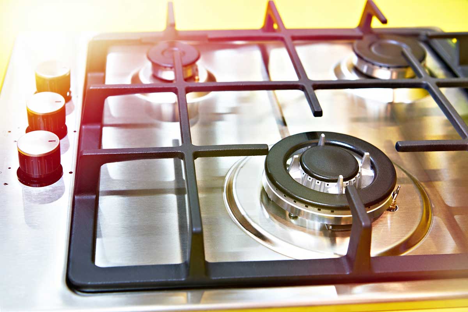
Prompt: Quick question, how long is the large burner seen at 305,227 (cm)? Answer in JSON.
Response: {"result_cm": 20}

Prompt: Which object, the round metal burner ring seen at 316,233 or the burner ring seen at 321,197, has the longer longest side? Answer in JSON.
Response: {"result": "round metal burner ring"}

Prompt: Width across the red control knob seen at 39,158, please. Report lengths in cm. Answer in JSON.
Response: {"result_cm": 4}

